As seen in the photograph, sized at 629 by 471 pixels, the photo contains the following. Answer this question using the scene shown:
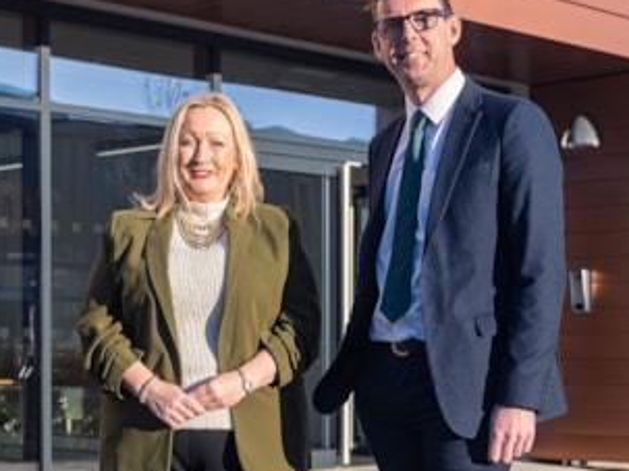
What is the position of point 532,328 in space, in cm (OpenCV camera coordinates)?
(49, 21, 323)

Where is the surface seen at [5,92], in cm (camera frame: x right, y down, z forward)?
(-199, -91, 937)

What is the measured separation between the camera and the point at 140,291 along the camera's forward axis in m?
3.79

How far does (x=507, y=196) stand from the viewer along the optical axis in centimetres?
333

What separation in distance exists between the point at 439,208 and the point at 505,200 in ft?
0.51

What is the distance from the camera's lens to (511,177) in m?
3.33

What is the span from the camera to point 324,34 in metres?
10.7

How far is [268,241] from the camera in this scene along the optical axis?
12.6ft

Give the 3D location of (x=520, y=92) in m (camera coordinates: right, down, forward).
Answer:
(1.76, -1.22, 12.42)

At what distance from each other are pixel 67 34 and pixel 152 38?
695 mm

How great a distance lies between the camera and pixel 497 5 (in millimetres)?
10036

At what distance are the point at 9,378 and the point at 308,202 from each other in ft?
9.90

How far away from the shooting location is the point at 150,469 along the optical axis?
144 inches

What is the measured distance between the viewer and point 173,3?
9721mm

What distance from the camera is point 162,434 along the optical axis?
3.66m
